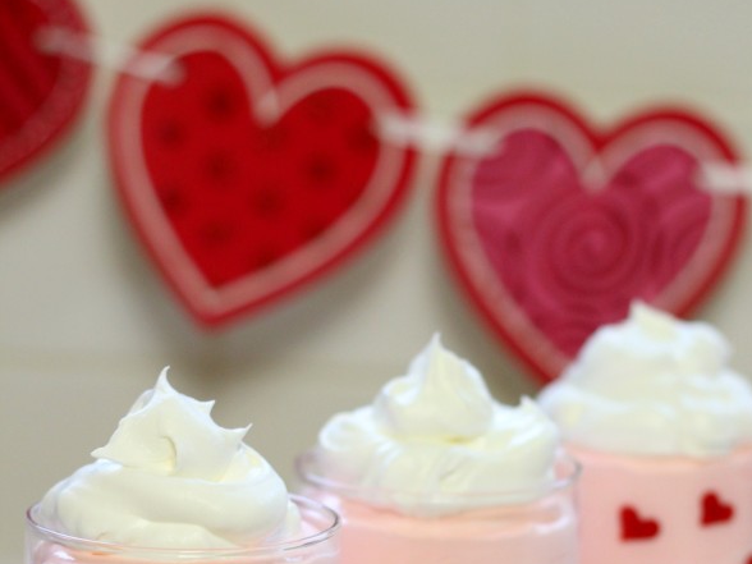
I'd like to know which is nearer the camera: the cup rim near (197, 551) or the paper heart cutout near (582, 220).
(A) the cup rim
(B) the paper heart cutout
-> A
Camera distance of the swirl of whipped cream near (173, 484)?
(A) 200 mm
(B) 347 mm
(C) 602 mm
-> C
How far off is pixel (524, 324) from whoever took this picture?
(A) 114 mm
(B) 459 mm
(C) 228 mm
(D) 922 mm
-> D
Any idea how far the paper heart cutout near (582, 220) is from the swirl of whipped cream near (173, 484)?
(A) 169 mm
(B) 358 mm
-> B
